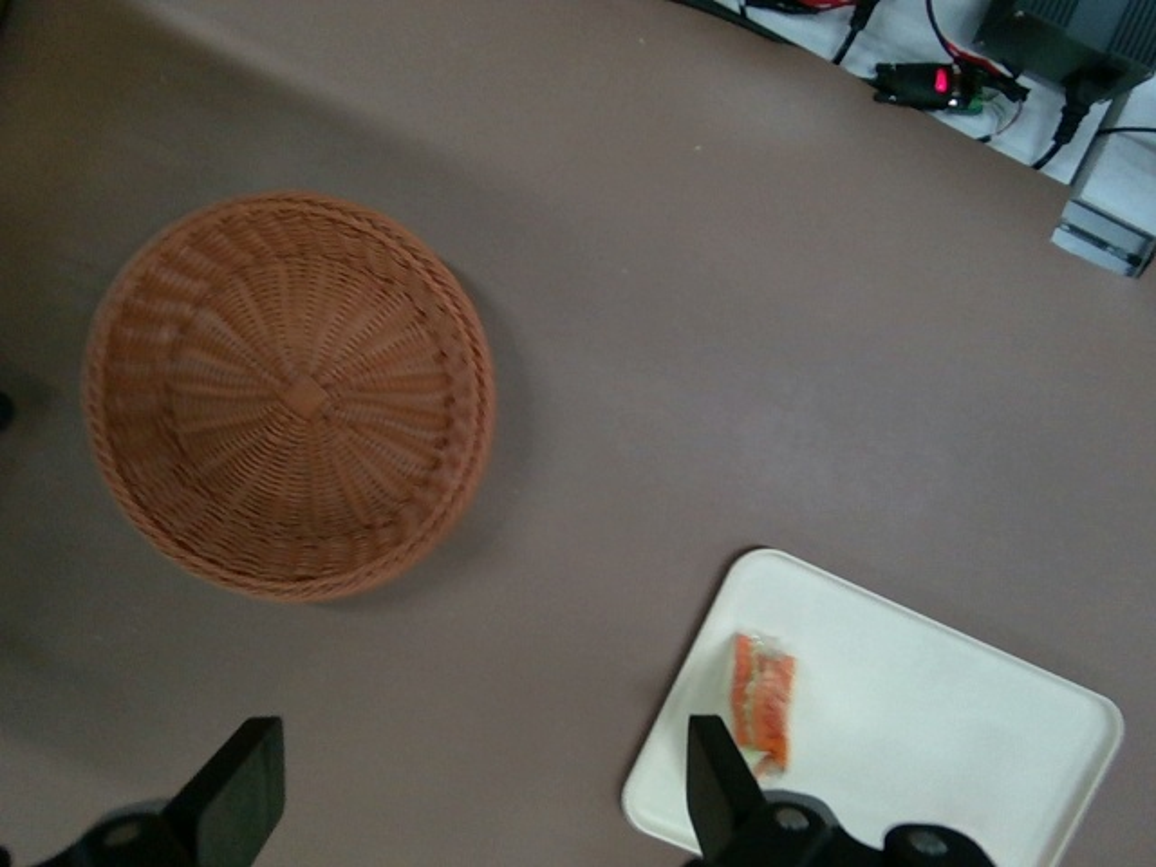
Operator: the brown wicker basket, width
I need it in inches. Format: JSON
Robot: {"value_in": 11.5}
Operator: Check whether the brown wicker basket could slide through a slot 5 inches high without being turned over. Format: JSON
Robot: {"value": true}
